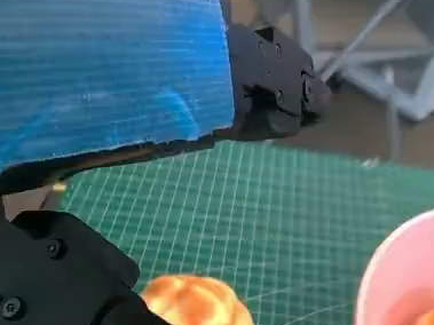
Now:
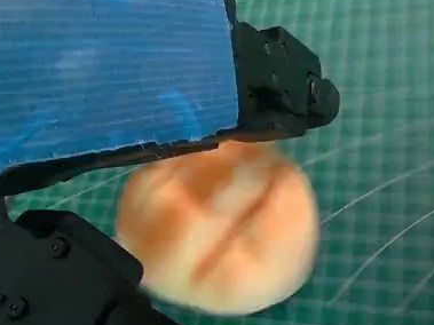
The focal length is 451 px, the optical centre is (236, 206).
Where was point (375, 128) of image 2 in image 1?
[285, 283]
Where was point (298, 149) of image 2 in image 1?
[236, 291]
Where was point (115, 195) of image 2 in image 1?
hidden
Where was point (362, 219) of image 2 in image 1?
out of view
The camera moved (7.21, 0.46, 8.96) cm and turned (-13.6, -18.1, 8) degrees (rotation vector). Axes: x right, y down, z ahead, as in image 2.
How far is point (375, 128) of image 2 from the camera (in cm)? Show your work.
Same point in image 1: (285, 283)
Lens distortion: small
Corrected for the turn = (285, 283) rotated by (13.6, 18.1, -8) degrees = (442, 158)
Shift in x = 442 - 375 = 67 px
Pixels from centre = 442 - 236 = 206 px
Depth = (focal length × move right - pixels from centre × move ahead) / shift = (451 × 7.21 - 206 × 8.96) / 67 = (3251.71 - 1845.76) / 67 = 1405.95 / 67 = 21.0 cm
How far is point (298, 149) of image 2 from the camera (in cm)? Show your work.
Same point in image 1: (236, 291)
Lens distortion: small
Corrected for the turn = (236, 291) rotated by (13.6, 18.1, -8) degrees = (387, 173)
Shift in x = 387 - 298 = 89 px
Pixels from centre = 387 - 236 = 151 px
Depth = (focal length × move right - pixels from centre × move ahead) / shift = (451 × 7.21 - 151 × 8.96) / 89 = (3251.71 - 1352.96) / 89 = 1898.75 / 89 = 21.3 cm
